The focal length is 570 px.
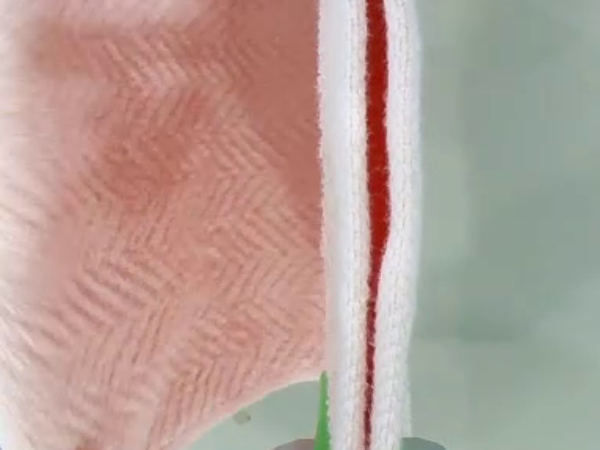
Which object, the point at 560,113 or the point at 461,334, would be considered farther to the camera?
the point at 461,334

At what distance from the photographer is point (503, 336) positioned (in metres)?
0.498

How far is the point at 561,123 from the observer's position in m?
0.454

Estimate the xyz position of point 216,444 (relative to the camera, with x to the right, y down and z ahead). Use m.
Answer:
(-0.096, 0.240, 0.593)

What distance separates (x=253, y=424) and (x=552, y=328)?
32.1cm

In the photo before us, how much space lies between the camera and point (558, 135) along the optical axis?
18.00 inches

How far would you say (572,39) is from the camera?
1.442ft

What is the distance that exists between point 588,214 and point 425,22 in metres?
0.224

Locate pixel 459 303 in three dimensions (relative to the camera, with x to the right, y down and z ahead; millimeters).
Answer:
(146, 72, 504)

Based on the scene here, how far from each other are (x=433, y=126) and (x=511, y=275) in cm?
15.2

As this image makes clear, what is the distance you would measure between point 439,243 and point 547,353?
5.91 inches

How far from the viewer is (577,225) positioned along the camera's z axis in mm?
466

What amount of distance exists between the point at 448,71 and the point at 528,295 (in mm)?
215

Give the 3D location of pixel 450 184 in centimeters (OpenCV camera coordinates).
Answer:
(13.2, -3.7, 48.8)

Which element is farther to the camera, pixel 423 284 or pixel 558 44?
pixel 423 284

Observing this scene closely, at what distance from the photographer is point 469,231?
491mm

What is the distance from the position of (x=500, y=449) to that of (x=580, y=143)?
0.311 meters

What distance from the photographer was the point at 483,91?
1.532 ft

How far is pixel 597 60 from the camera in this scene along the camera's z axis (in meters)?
0.437

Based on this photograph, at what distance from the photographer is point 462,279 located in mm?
499

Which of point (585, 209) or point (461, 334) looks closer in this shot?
point (585, 209)
